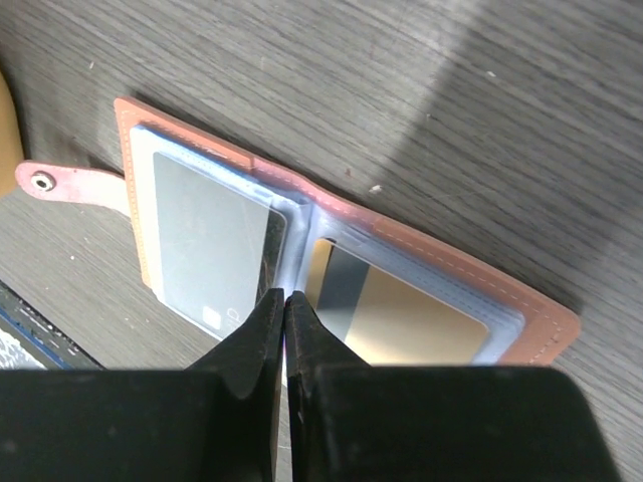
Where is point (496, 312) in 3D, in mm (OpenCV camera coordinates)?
(47, 19, 119)

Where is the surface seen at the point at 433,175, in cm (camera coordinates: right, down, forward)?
(2.8, -1.7, 11.3)

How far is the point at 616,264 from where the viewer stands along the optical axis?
0.10 meters

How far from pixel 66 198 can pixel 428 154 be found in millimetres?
161

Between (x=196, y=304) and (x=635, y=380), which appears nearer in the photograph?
(x=635, y=380)

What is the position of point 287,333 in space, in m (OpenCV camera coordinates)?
(-0.009, 0.024, 0.114)

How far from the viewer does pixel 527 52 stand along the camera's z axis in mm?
89

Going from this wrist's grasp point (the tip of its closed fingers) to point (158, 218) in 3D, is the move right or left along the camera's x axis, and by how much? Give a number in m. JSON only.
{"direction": "left", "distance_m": 0.050}

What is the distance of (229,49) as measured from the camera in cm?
12.0

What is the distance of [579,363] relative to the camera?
0.12 meters

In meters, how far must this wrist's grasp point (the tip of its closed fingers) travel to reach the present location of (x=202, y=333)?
0.09

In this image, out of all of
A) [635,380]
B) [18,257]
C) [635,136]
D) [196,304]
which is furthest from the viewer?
[18,257]

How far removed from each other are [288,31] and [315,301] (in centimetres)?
8.2

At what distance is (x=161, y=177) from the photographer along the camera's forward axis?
0.15 m

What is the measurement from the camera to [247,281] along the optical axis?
0.16 meters

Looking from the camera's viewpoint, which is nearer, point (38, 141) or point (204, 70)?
point (204, 70)

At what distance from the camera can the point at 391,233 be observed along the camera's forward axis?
0.410ft

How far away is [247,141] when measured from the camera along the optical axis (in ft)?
0.45

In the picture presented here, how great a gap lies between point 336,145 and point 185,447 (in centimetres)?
10.1

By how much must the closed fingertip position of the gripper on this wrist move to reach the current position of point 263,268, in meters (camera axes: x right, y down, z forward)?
(-0.007, -0.010, 0.002)

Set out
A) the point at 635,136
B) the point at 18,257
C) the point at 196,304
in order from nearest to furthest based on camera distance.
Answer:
the point at 635,136
the point at 196,304
the point at 18,257

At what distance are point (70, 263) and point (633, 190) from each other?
277 millimetres

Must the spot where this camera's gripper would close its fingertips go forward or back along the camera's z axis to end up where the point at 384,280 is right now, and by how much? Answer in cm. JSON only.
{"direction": "back", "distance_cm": 2.0}

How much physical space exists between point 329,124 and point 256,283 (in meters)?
0.07

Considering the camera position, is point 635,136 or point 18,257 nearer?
point 635,136

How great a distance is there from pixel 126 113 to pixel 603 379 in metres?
0.17

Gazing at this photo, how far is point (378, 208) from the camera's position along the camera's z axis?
127mm
